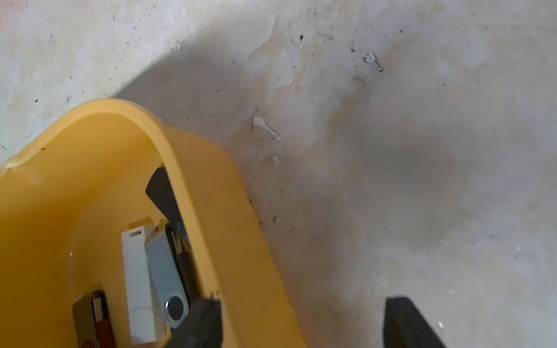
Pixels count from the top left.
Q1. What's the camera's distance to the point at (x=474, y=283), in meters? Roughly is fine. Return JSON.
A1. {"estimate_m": 0.15}

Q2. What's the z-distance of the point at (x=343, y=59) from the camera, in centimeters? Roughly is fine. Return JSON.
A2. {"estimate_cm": 18}

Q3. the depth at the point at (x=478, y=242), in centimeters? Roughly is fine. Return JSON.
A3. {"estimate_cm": 15}

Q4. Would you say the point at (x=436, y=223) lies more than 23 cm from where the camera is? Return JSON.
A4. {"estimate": false}

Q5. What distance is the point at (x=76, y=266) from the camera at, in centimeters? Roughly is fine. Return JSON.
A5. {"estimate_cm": 25}

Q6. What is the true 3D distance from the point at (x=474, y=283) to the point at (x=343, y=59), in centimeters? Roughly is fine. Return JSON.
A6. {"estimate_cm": 11}

